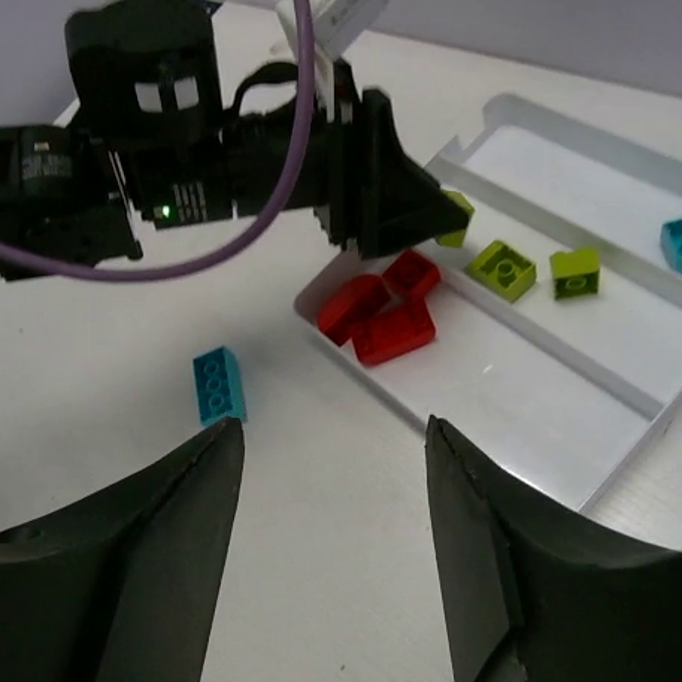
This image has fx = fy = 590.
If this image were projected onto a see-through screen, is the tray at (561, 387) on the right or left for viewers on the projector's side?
Right.
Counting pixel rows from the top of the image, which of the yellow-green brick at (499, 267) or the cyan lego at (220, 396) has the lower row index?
The yellow-green brick.
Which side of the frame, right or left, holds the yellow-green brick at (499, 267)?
Right.
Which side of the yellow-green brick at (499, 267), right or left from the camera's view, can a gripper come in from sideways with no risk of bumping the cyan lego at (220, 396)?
Right.
